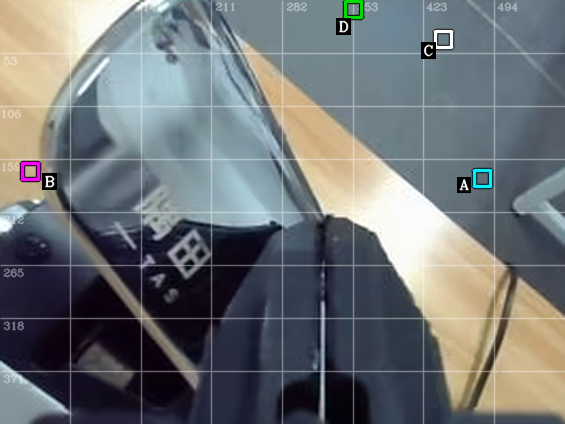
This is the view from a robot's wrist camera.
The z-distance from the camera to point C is 2.06 m.
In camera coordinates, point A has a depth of 1.83 m.
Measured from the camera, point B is 0.40 m away.
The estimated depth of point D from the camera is 1.91 m.
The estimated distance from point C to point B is 1.88 m.
